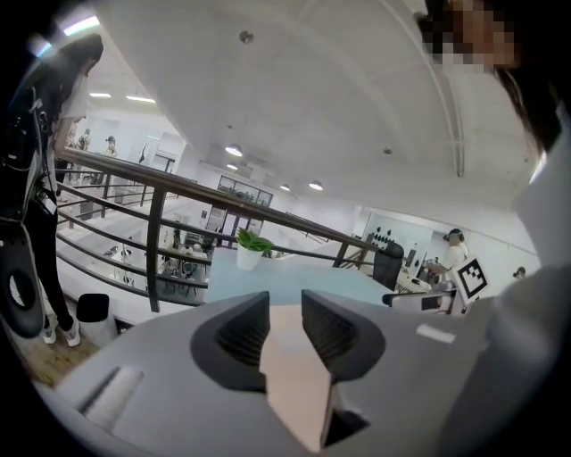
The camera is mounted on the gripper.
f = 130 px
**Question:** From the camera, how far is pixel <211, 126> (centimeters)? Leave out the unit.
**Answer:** 336.6

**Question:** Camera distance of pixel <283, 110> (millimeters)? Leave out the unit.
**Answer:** 2601

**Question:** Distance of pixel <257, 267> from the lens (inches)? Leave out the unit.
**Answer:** 22.3

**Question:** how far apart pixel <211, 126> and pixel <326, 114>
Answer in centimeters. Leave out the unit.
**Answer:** 355.6

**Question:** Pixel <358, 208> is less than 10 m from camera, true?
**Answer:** Yes

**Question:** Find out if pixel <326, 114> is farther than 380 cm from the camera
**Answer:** No

